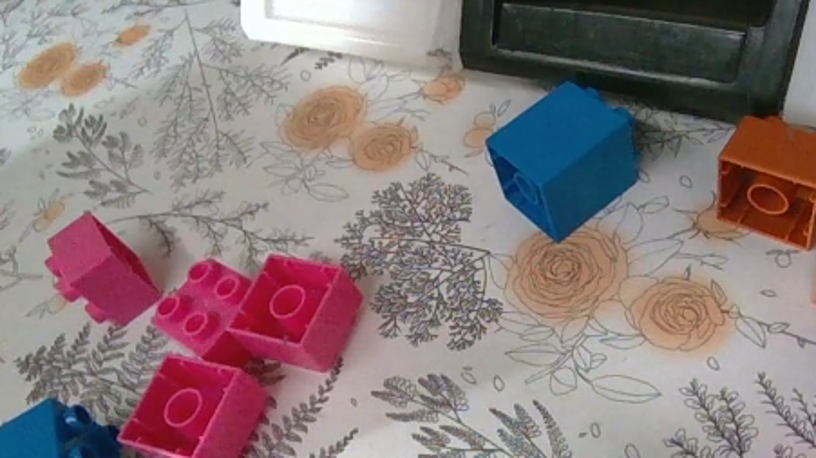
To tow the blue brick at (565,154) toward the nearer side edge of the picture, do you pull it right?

yes

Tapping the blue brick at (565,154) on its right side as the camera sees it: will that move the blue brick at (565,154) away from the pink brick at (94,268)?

no

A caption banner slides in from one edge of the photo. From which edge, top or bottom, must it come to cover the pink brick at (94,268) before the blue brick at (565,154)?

bottom

